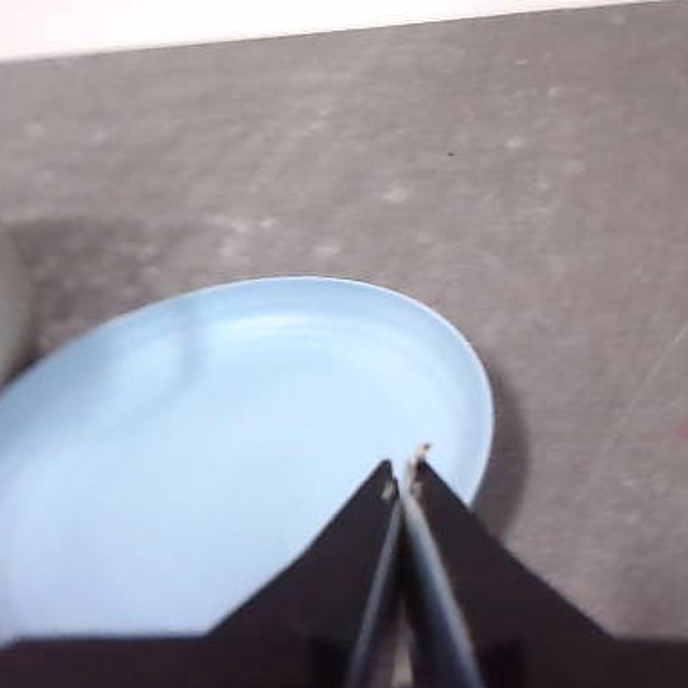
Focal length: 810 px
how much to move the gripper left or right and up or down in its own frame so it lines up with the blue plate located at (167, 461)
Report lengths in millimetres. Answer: left: 90 mm / down: 90 mm
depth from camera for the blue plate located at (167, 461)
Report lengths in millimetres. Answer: roughly 312 mm
